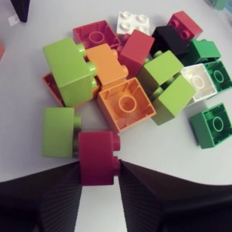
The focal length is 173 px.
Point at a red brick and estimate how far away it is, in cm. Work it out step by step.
Position in the image: (98, 152)
Opposite edges: (98, 131), (98, 185)
Size in the image = 185 − 131 = 54 px
Actual size ≈ 3.1 cm
Depth = focal length × actual size / size in the image = 173 × 3.1 / 54 = 9.9 cm
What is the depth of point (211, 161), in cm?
14.0
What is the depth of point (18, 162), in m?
0.125
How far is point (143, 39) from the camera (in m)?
0.126
